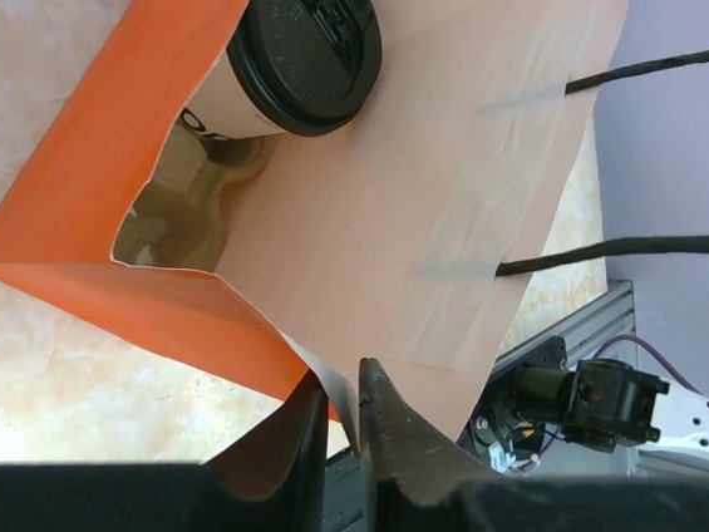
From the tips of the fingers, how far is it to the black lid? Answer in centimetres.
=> 18.0 cm.
